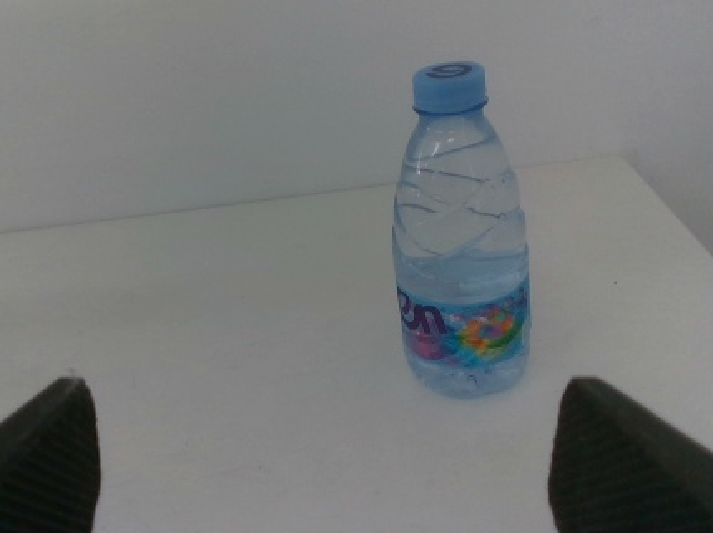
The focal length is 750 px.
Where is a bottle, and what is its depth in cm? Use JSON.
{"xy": [461, 256], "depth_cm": 33.5}
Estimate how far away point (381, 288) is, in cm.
48.6
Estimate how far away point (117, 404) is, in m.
0.417
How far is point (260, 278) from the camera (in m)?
0.517
